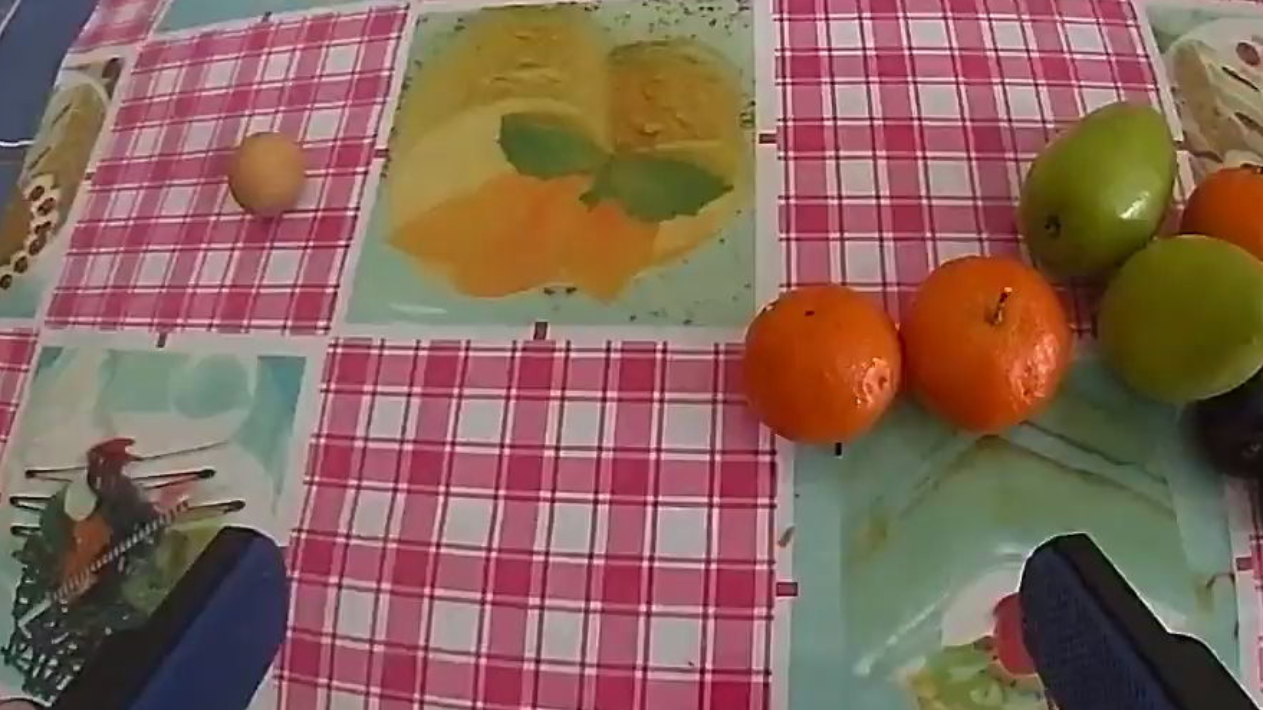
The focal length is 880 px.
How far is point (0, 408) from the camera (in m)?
0.245
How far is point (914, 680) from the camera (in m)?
0.180
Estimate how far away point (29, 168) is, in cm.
29.4
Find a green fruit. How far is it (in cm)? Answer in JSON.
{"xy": [1193, 318], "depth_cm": 16.8}
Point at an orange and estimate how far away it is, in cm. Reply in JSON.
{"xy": [818, 351], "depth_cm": 18.9}
